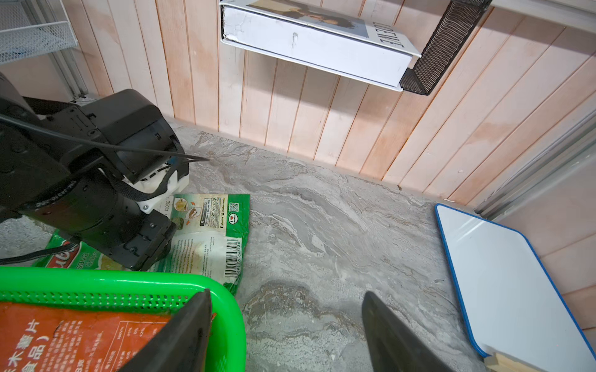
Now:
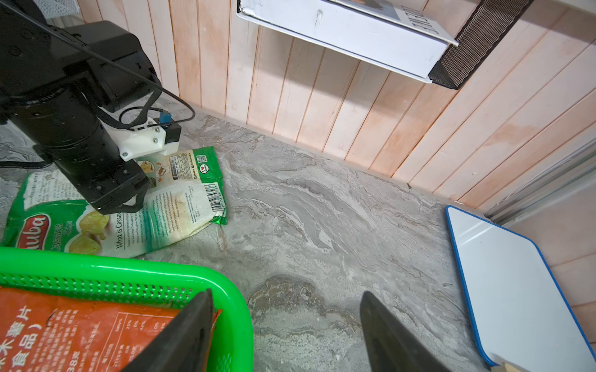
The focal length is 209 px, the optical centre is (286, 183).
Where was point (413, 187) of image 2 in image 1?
[403, 188]
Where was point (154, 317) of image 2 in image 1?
[153, 323]
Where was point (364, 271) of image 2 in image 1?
[356, 272]
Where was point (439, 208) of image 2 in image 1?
[428, 207]
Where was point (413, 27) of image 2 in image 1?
[380, 43]
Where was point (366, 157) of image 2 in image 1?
[355, 162]
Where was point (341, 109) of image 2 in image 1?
[328, 118]
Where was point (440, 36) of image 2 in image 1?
[405, 50]
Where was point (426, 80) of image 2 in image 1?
[399, 89]
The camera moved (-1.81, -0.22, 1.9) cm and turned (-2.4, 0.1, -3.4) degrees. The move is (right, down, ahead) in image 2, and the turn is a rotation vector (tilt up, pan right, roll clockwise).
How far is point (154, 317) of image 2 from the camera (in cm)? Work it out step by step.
Match in image 1: (153, 323)
Lens distortion: small, but non-square pixels can throw off triangulation
Depth by eye ≈ 20.4 cm
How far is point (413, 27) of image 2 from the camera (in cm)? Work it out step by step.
Match in image 1: (380, 43)
Lens distortion: small, but non-square pixels can throw off triangulation
Depth by eye ≈ 24.8 cm
